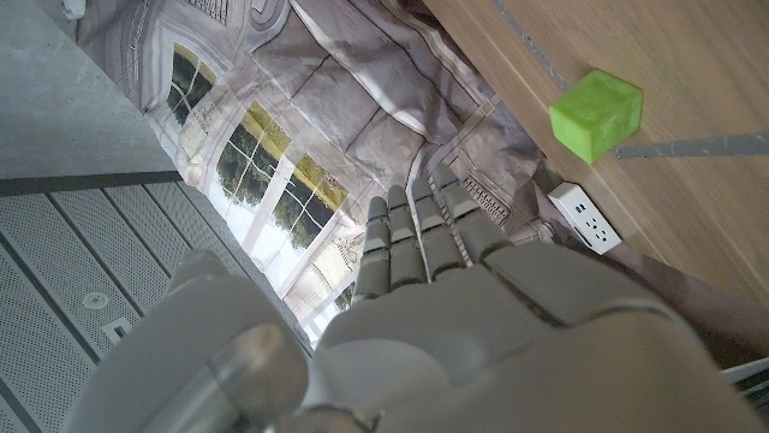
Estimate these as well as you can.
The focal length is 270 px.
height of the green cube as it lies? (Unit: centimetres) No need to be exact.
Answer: 5
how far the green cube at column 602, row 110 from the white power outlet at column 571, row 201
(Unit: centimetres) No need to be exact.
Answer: 34
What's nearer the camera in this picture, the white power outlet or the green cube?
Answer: green cube
